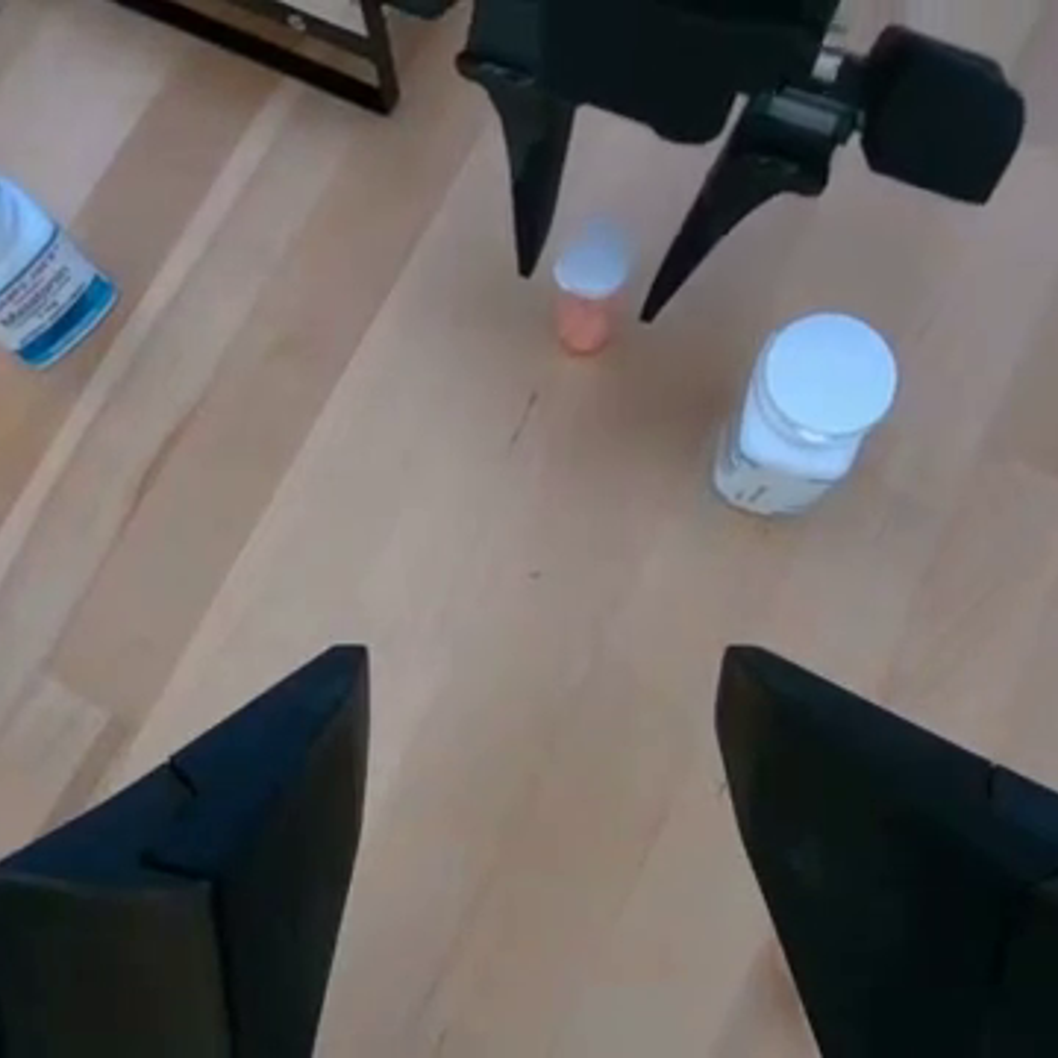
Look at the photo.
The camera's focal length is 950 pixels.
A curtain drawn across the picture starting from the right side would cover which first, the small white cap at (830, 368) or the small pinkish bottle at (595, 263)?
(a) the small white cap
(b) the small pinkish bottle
a

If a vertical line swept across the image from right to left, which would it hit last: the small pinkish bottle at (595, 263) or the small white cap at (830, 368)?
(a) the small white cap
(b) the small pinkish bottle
b

